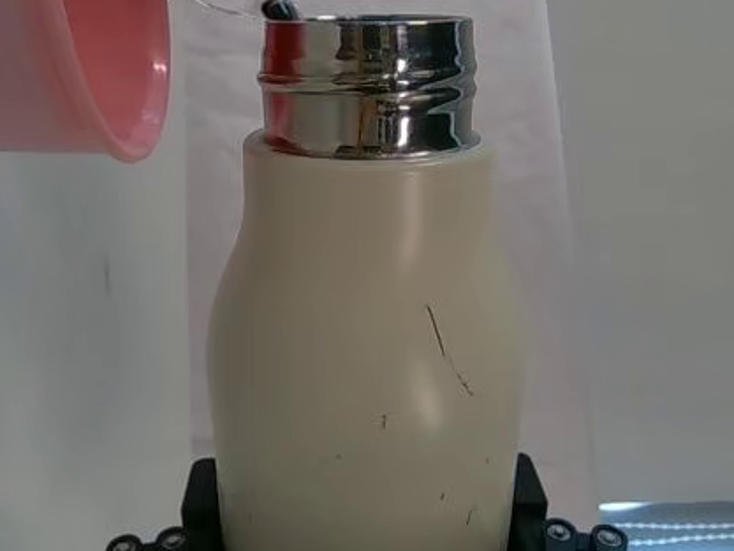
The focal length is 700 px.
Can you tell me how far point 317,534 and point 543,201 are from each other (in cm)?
48.3

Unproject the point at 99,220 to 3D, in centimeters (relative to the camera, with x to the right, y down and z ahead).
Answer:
(-13.3, -2.7, 33.8)

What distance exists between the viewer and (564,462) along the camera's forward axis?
560mm

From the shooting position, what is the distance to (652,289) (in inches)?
32.38

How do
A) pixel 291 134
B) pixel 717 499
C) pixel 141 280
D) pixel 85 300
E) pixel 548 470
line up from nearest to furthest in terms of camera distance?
pixel 291 134
pixel 85 300
pixel 141 280
pixel 548 470
pixel 717 499

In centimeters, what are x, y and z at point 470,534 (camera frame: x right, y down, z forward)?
(2.2, 5.5, 14.9)

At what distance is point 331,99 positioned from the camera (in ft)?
0.396

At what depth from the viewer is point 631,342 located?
0.822 metres

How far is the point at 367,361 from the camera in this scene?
5.16 inches

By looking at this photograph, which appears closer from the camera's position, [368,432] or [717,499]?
[368,432]

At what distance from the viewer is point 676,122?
80.8 cm

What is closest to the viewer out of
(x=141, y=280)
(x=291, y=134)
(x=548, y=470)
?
(x=291, y=134)

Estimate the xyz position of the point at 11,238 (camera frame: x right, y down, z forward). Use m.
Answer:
(-0.130, -0.014, 0.247)

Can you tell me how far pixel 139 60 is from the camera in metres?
0.154

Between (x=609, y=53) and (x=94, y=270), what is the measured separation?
2.268 ft

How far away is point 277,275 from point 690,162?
31.24 inches

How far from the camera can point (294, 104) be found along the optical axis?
12.4 centimetres

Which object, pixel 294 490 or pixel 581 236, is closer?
pixel 294 490

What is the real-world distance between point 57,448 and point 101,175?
13.9 cm

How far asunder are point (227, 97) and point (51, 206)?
332 millimetres

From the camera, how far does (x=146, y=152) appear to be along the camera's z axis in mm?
139

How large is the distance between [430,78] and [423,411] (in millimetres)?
62

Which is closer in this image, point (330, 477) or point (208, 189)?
point (330, 477)
